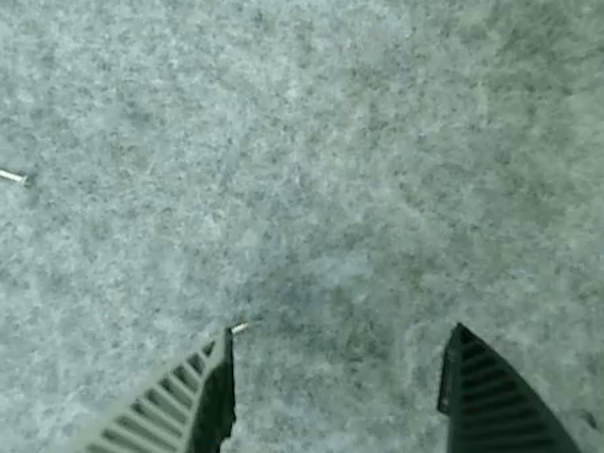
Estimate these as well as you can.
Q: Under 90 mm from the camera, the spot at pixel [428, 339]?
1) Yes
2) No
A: 2
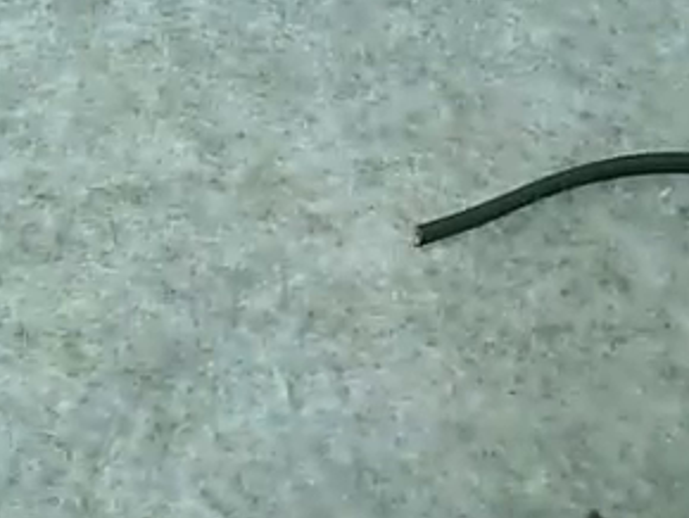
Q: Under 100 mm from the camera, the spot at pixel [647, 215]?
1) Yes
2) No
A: 2
